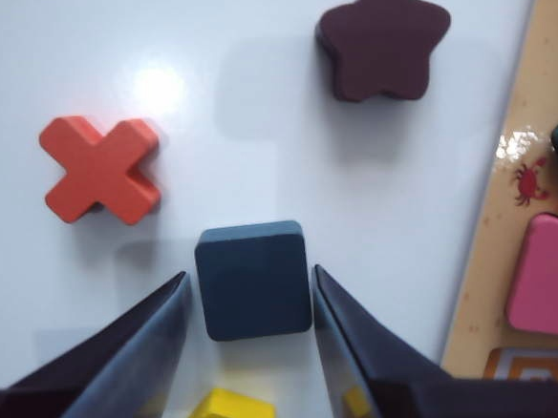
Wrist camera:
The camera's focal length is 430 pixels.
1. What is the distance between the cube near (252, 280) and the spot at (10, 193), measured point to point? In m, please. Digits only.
0.075
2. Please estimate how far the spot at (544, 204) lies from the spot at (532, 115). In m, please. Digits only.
0.024
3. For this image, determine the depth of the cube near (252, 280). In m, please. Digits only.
0.118
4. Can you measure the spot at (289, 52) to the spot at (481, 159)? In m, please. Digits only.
0.061
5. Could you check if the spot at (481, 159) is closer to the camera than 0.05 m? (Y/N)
N
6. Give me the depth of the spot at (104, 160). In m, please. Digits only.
0.113
